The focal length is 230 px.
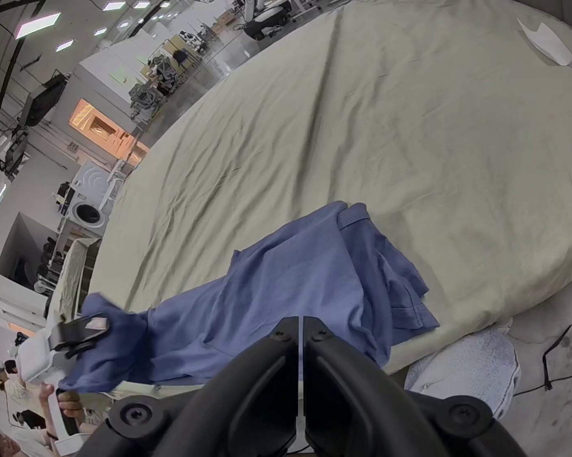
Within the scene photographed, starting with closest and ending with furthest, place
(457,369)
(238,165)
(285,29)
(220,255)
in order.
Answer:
1. (457,369)
2. (220,255)
3. (238,165)
4. (285,29)

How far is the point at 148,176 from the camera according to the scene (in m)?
0.84

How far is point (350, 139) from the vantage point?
0.31 m

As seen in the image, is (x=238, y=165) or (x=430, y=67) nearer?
(x=430, y=67)

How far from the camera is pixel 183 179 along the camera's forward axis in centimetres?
57.8

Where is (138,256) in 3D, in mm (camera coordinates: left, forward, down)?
(406, 560, 78)

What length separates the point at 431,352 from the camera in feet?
0.54

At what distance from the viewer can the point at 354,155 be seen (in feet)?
0.95

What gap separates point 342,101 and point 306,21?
3232 mm

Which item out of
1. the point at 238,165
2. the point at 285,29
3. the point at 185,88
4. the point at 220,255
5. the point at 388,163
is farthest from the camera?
the point at 185,88

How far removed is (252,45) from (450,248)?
437.9 cm

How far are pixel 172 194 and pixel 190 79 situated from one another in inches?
241.42

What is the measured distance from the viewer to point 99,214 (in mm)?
2323

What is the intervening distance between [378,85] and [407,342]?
0.38m

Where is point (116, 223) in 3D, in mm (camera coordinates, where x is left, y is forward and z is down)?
(796, 912, -18)

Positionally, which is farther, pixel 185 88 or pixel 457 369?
pixel 185 88

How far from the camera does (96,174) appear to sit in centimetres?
229.6

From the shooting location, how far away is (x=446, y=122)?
0.23 metres

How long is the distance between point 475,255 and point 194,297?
320mm

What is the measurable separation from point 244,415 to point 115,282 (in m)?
0.79

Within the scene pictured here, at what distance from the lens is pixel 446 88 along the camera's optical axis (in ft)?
0.80

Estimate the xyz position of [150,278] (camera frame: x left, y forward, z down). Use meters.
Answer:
(0.302, 0.460, 0.111)

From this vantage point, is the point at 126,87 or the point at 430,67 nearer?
the point at 430,67
